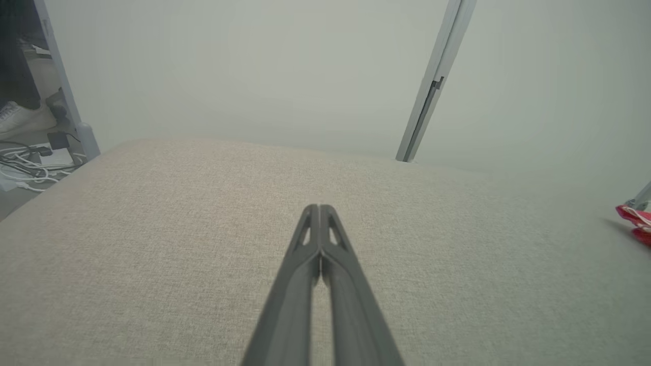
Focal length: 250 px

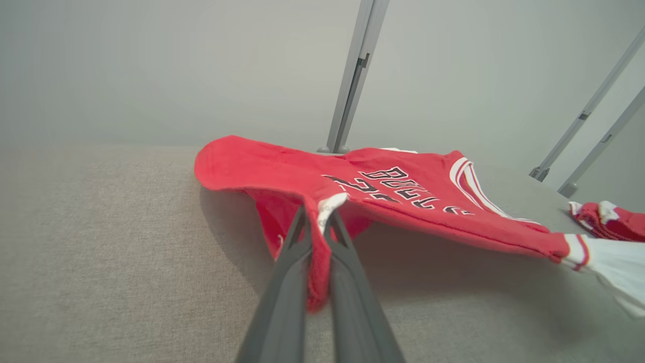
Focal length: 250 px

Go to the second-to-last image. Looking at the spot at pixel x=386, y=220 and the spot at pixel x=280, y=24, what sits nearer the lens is the spot at pixel x=386, y=220.
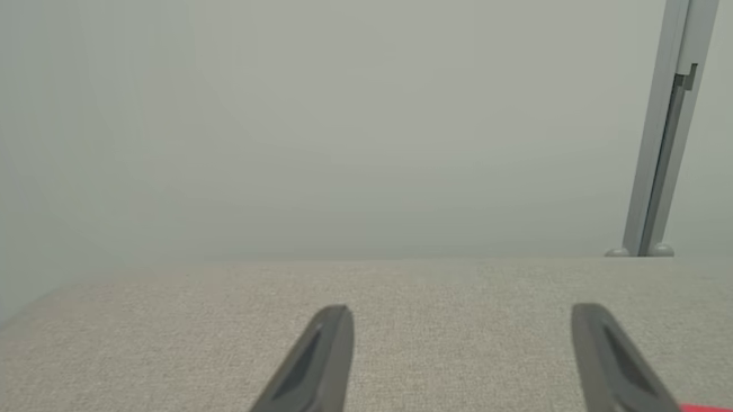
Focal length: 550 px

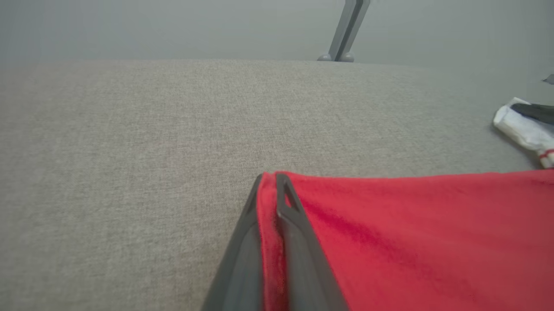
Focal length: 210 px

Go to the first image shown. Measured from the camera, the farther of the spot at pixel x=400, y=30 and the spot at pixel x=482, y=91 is the spot at pixel x=482, y=91.
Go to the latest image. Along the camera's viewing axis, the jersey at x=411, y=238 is 110 millimetres out.
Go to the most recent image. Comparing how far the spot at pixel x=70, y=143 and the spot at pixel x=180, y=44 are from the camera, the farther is the spot at pixel x=180, y=44.
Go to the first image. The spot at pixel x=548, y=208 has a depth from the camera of 429 millimetres.
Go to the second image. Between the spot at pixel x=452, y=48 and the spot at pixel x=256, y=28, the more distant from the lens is the spot at pixel x=452, y=48.
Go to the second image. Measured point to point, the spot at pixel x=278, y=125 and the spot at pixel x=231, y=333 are 588 millimetres apart.
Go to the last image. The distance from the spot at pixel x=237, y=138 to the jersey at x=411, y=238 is 120 millimetres.
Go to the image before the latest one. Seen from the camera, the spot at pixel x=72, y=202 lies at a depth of 848 millimetres.
